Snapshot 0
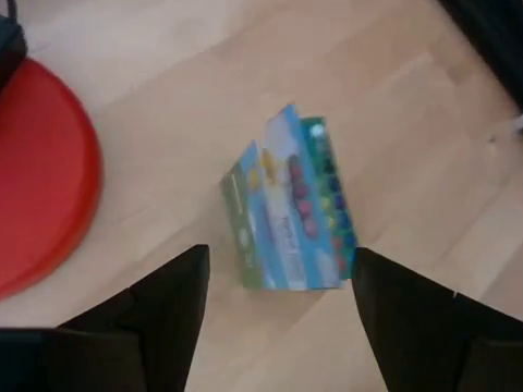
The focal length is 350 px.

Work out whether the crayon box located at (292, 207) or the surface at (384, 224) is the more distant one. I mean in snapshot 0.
The surface at (384, 224)
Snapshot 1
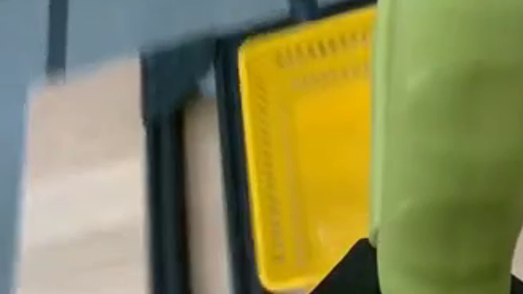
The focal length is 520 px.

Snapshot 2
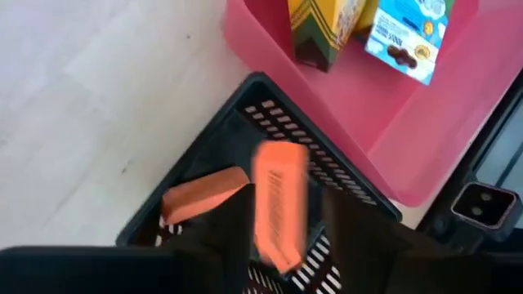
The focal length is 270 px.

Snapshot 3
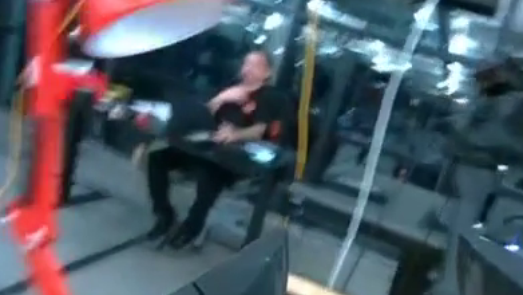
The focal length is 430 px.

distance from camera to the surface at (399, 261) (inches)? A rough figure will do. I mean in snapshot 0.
11 inches
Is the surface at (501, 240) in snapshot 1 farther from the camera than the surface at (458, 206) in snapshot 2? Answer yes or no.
No
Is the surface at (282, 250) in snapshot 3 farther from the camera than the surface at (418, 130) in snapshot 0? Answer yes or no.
No
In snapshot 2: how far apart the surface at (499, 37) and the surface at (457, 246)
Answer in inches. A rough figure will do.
8 inches
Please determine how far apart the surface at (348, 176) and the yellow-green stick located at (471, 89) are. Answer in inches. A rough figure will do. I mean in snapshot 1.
11 inches
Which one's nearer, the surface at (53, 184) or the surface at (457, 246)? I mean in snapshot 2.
The surface at (53, 184)
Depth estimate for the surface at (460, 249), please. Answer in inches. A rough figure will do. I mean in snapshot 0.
12 inches
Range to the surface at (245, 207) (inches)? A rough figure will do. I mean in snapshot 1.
13 inches
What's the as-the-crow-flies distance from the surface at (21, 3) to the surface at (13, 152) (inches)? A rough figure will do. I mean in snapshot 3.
62 inches
